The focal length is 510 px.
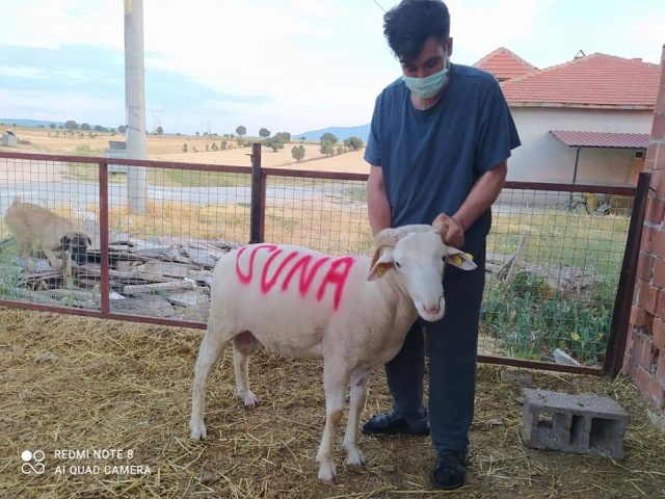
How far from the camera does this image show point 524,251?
6.87 metres

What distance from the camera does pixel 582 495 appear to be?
8.36ft

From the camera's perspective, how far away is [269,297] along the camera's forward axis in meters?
2.73

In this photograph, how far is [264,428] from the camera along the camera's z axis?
3090 mm

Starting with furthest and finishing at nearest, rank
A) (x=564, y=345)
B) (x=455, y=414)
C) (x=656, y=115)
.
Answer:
(x=564, y=345)
(x=656, y=115)
(x=455, y=414)

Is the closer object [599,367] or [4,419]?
[4,419]

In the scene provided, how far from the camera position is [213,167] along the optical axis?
13.5ft

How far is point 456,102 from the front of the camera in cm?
234

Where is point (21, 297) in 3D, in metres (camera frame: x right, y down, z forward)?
(-3.19, 0.49, 5.26)

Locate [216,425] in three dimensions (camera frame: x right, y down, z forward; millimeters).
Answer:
(-700, 1063, 3100)

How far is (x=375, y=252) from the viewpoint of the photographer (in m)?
2.31

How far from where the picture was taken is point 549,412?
2.91 meters

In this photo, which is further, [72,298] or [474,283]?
[72,298]

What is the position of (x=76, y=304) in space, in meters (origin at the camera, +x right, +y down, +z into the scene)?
(-2.56, 0.55, 5.14)

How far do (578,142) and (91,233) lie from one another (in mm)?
19018

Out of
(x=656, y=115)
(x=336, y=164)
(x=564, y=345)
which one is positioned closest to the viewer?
(x=656, y=115)

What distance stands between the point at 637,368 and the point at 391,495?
7.53 feet

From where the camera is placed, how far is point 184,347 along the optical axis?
14.0ft

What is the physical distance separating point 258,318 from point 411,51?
1.54 metres

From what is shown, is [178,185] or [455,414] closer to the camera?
[455,414]

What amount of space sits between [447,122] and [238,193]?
2.62 meters

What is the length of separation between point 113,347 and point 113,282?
5.74 feet

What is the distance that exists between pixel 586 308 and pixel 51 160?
200 inches
